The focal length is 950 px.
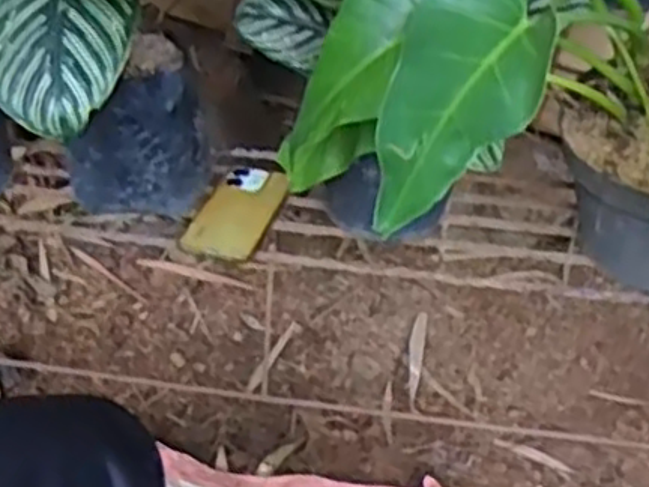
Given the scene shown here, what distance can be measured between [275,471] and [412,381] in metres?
0.247

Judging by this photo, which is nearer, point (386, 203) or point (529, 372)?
point (386, 203)

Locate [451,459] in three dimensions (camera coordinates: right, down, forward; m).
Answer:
(0.151, 0.257, 1.127)

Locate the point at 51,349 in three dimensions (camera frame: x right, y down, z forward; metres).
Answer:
(-0.373, 0.145, 1.283)

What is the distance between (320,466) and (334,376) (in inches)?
7.47

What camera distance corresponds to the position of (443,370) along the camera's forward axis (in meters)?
1.276

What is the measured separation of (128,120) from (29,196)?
0.653 metres

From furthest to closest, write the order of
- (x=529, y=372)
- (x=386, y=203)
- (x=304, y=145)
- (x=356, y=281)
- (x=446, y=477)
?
(x=356, y=281) > (x=529, y=372) > (x=446, y=477) > (x=304, y=145) > (x=386, y=203)

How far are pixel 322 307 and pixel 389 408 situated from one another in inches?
9.56

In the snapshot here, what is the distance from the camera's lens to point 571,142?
0.889 m

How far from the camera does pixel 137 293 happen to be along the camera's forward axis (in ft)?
4.559

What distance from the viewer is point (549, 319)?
138.3cm

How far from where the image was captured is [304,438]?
1.125 m

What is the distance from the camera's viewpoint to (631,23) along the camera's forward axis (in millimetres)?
843

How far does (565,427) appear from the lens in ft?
3.934

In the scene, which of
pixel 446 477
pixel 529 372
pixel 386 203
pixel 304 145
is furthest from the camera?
pixel 529 372

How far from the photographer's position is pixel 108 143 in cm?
96.6

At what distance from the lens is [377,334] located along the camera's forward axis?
133.5 cm

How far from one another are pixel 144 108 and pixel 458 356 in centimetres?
58.0

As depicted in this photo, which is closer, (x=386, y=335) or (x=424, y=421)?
(x=424, y=421)

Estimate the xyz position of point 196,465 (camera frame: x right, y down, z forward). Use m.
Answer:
(-0.146, 0.252, 1.064)

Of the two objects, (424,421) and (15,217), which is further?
(15,217)

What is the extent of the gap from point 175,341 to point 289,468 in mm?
304
